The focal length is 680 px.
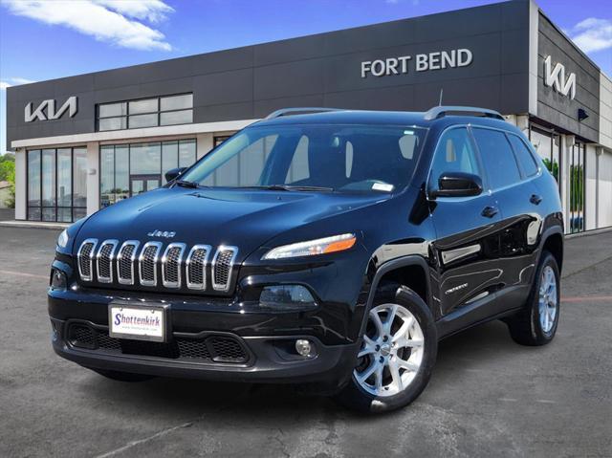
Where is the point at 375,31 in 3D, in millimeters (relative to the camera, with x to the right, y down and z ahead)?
(2202, -6288, 21609)

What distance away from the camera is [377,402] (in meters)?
3.62

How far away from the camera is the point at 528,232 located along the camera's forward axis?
209 inches

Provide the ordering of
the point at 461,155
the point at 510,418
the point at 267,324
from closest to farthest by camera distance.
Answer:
the point at 267,324
the point at 510,418
the point at 461,155

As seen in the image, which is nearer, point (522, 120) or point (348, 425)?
point (348, 425)

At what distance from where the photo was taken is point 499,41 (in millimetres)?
19453

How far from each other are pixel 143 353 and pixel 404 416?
145 cm

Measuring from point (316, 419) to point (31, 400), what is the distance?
5.80ft

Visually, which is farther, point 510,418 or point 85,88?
point 85,88

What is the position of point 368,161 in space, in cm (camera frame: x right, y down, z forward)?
(40, -43, 432)

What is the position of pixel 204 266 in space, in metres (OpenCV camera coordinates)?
(-0.48, 0.18, 3.23)

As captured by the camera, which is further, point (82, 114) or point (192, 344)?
point (82, 114)

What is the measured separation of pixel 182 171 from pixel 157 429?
2116 millimetres

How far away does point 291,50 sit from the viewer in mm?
23641

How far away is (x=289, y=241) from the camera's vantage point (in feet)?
10.7

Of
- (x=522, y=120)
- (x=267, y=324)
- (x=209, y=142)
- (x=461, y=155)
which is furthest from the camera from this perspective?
(x=209, y=142)

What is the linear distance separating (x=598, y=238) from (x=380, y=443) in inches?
852

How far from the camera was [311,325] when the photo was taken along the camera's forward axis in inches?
127

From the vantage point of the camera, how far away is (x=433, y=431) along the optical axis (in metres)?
3.50

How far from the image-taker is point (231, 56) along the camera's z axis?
25.5 m

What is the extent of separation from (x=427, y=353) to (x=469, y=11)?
17.9 m

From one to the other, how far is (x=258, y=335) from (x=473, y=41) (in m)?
18.4

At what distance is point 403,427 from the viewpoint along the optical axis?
3555 mm
